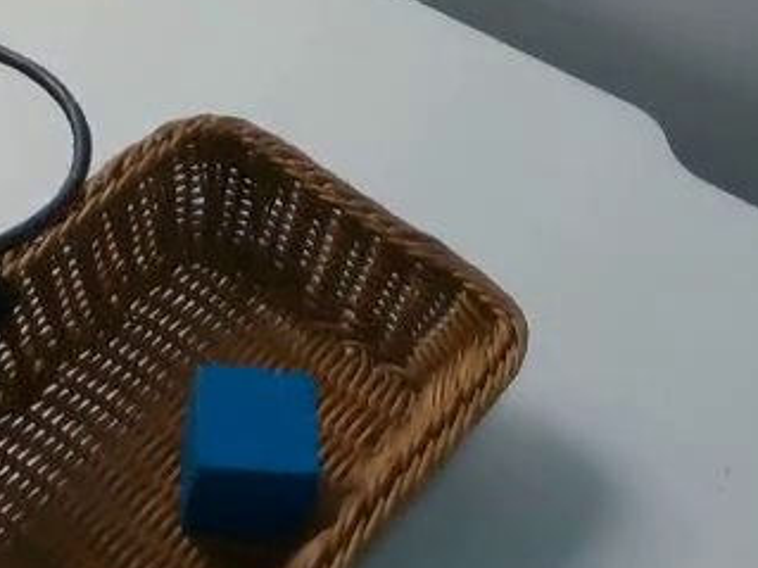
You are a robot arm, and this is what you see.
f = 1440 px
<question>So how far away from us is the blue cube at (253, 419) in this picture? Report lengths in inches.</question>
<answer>23.3 inches</answer>
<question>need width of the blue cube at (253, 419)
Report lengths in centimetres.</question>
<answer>5.7 centimetres</answer>
